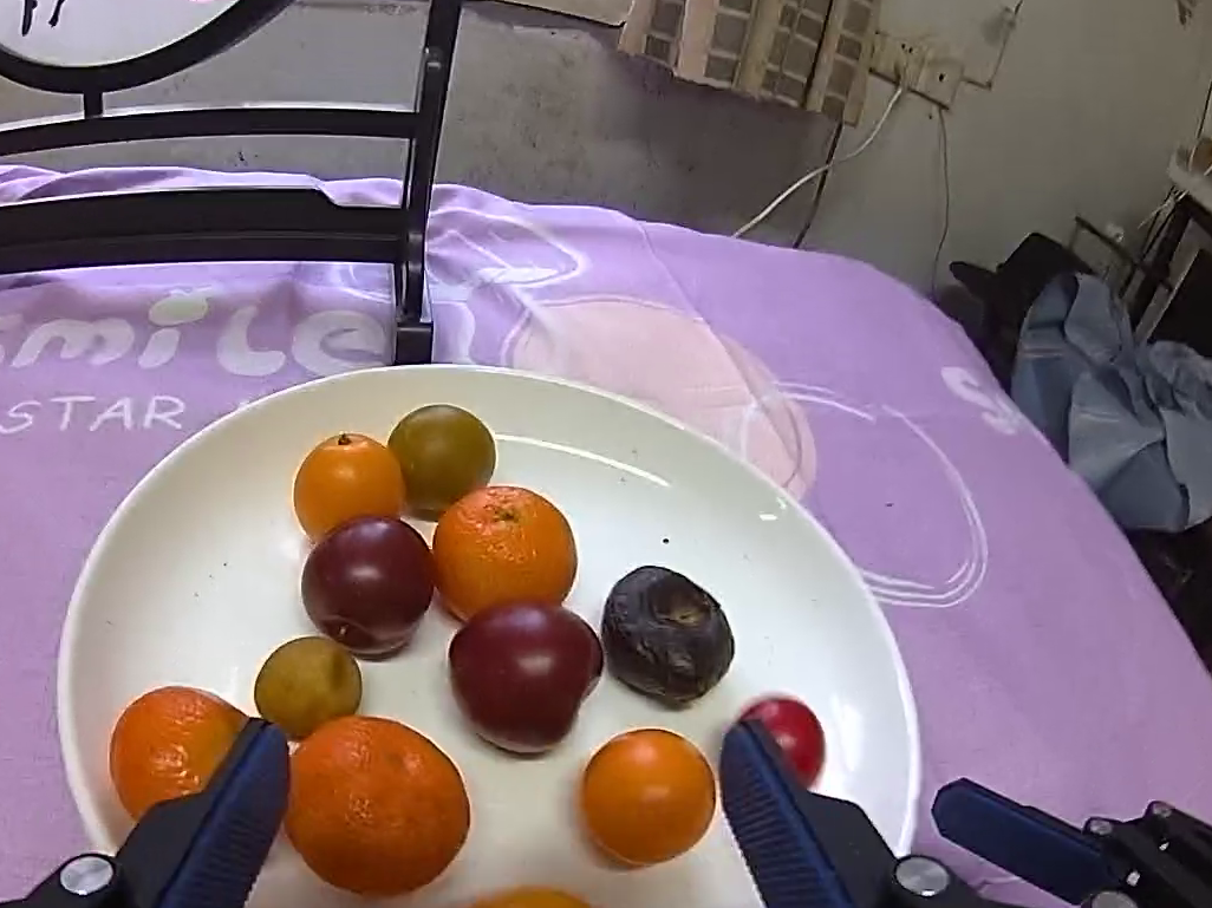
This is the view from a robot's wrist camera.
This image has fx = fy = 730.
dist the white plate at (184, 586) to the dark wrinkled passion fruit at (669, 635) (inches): 6
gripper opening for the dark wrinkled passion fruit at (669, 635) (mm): 44
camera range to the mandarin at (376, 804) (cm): 15
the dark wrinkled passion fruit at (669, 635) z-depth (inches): 8
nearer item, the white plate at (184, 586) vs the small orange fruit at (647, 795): small orange fruit
